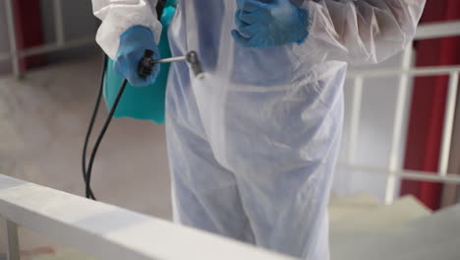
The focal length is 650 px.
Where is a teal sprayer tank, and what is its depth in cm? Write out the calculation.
Pixel: (144, 95)
Opposite edges: (127, 116), (174, 8)
Apparent size = √((174 - 127)² + (116 - 8)²) = 118 px
True size ≈ 34.1 cm
Distance = focal length × true size / apparent size = 650 × 34.1 / 118 = 187.8 cm
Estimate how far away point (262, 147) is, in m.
1.68
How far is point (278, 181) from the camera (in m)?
1.72
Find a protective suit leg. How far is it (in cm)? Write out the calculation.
Pixel: (200, 174)
Opposite edges: (172, 68), (225, 235)
Apparent size = √((225 - 172)² + (235 - 68)²) = 175 px
True size ≈ 49.1 cm
Distance = focal length × true size / apparent size = 650 × 49.1 / 175 = 182.4 cm
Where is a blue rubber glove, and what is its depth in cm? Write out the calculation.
Pixel: (136, 54)
Opposite edges: (134, 86), (137, 26)
Apparent size = √((137 - 134)² + (86 - 26)²) = 60 px
True size ≈ 15.3 cm
Distance = focal length × true size / apparent size = 650 × 15.3 / 60 = 165.8 cm
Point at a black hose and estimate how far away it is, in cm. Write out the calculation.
Pixel: (101, 134)
Opposite edges: (86, 196), (106, 57)
Apparent size = √((106 - 86)² + (196 - 57)²) = 140 px
True size ≈ 41.2 cm
Distance = focal length × true size / apparent size = 650 × 41.2 / 140 = 191.3 cm
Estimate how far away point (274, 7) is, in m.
1.52
